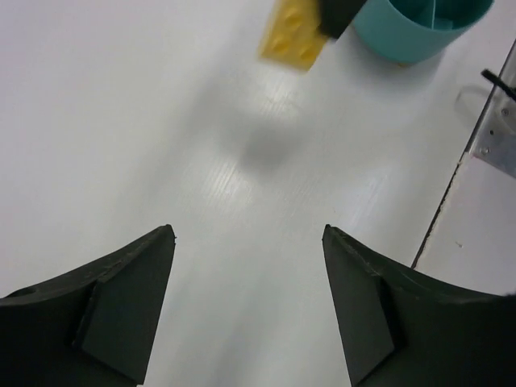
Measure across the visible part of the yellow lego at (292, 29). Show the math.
Physical size ≈ 3.2 cm
Opposite edges: (269, 22), (326, 41)
Apparent size = sqrt((326 - 269)^2 + (41 - 22)^2) = 60 px
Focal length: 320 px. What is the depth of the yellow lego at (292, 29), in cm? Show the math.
Distance from the camera = focal length * physical size / apparent size = 320 * 3.2 / 60 = 17.1 cm
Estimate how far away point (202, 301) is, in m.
0.38
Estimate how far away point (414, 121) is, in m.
0.43
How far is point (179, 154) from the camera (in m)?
0.40
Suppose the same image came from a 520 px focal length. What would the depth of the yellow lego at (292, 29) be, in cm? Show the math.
Distance from the camera = focal length * physical size / apparent size = 520 * 3.2 / 60 = 27.7 cm
